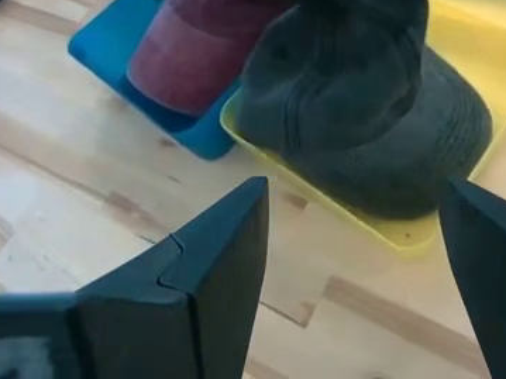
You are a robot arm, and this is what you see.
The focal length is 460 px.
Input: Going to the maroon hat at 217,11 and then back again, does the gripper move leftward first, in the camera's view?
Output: Yes
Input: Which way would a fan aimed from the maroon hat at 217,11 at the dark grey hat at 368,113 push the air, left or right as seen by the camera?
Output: Right
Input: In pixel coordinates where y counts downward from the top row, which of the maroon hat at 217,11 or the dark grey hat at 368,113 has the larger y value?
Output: The dark grey hat
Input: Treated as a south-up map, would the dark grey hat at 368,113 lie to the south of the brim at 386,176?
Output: Yes
